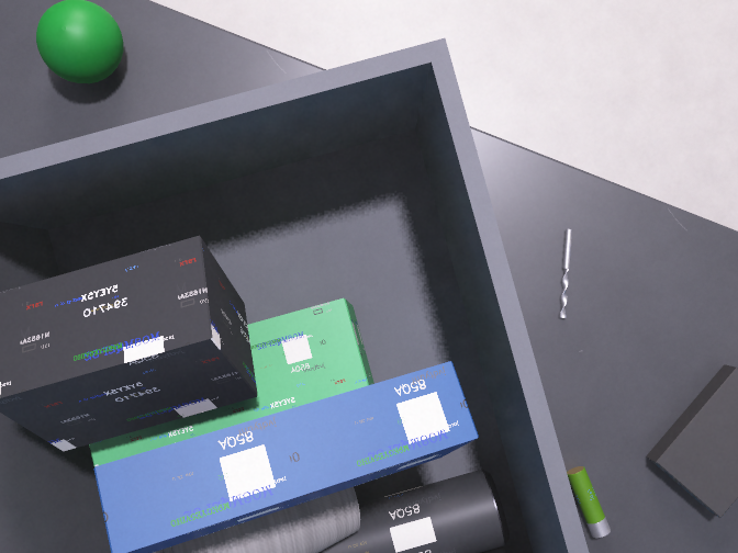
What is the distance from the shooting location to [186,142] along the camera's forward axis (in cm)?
41.8

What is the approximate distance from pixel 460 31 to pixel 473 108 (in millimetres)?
139

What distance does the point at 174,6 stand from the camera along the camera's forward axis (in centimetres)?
134.7

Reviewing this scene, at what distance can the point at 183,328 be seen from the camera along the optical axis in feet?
1.24

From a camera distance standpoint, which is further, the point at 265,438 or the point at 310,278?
the point at 310,278

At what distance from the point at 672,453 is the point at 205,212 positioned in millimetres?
380

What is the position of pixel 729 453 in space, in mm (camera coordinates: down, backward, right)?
(127, -534, 258)

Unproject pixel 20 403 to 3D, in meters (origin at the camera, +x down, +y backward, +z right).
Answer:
(0.063, -0.383, -0.174)

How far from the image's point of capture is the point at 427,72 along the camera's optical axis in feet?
1.35

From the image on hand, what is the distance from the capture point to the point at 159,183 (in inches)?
19.93

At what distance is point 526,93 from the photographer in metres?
1.34

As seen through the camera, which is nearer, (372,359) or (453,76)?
(453,76)

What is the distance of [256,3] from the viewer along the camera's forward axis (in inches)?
52.97

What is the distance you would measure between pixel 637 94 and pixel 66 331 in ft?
3.91

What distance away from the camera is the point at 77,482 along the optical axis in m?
0.49

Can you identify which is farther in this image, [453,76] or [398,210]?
[398,210]

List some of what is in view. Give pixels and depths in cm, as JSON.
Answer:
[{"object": "box", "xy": [120, 346], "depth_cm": 37.8}, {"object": "can", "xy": [432, 519], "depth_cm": 50.3}]

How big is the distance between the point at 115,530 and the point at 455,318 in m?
0.29
